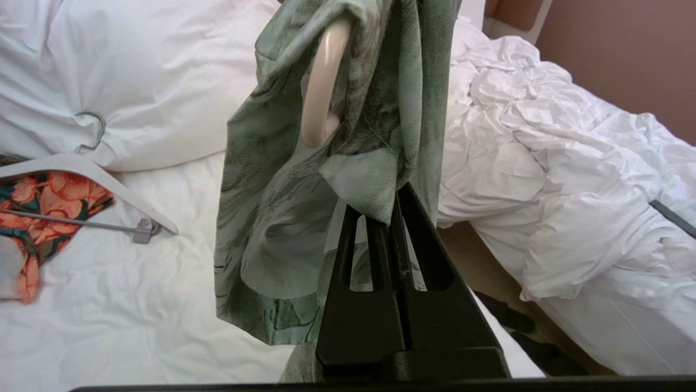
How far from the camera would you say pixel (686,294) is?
Maybe 32.3 in.

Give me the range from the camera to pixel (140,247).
Roughly 26.4 in.

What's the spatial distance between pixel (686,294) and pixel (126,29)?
I get 54.3 in.

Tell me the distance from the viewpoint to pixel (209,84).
Depth: 31.9 in.

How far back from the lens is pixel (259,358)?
Around 21.8 in.

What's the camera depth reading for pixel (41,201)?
26.4 in from the camera.

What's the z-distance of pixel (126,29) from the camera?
Looks like 28.2 in.

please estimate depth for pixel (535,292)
It's roughly 37.9 in from the lens.

